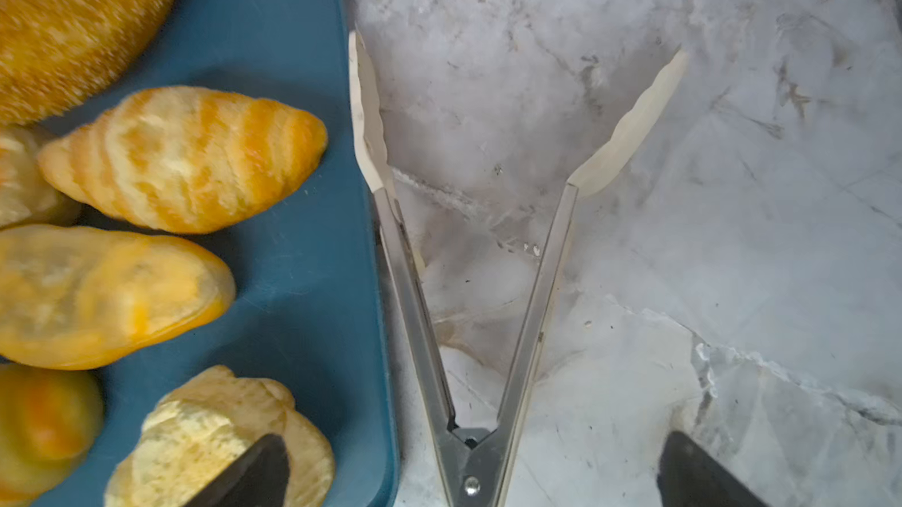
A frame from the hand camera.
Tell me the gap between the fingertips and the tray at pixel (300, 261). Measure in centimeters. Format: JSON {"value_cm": 15.0}
